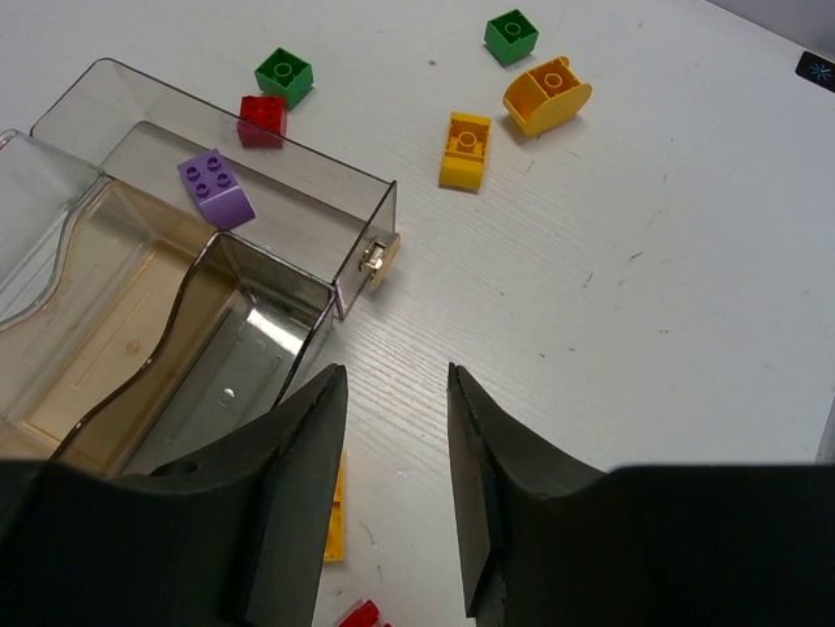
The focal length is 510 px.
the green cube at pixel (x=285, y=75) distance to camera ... 408 mm
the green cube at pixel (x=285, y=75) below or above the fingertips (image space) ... above
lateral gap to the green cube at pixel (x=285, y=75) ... left: 103 mm
